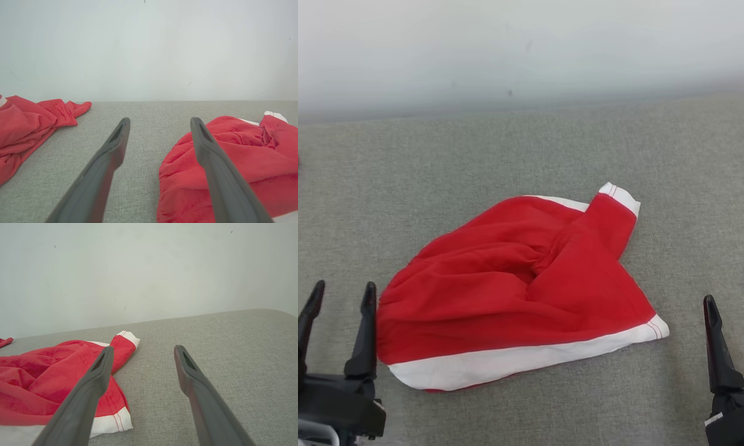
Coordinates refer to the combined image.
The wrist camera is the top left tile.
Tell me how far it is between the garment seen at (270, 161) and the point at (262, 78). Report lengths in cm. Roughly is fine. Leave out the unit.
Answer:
60
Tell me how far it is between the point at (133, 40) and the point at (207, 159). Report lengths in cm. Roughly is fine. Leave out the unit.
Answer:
49
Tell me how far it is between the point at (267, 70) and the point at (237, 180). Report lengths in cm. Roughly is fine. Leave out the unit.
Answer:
73
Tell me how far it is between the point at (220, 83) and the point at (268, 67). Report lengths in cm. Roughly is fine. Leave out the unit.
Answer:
22
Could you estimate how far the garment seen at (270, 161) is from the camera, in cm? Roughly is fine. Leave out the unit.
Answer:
15
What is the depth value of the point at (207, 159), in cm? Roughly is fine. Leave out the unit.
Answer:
8
